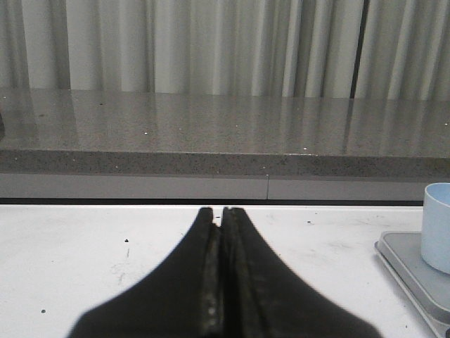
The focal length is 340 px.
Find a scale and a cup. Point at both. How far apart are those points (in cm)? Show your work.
Scale: at (425, 285), depth ≈ 36.3 cm
Cup: at (434, 246), depth ≈ 37.9 cm
Difference across the image ≈ 4.2 cm
Depth difference = 37.9 - 36.3 = 1.6 cm
Total distance = √(difference across the image² + depth difference²) = √(4.2² + 1.6²) = 4.5 cm
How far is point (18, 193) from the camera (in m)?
0.589
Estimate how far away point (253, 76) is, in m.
1.179
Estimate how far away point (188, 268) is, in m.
0.079
